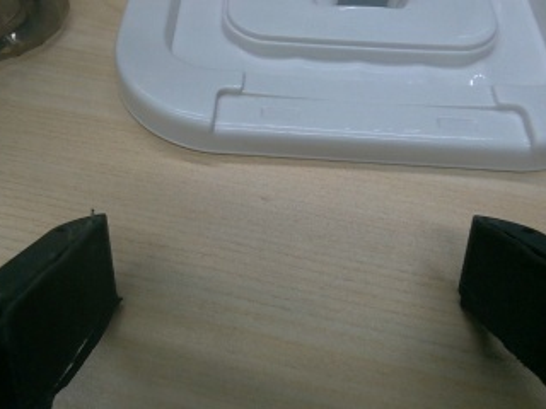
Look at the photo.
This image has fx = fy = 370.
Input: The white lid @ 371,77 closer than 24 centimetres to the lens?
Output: Yes
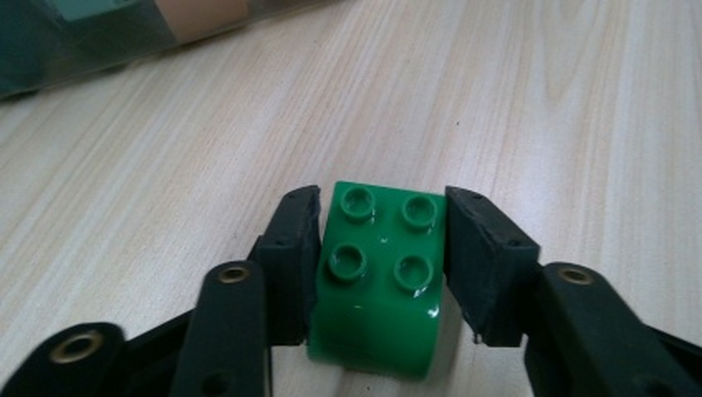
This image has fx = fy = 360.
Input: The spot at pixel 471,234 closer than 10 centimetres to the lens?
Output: Yes
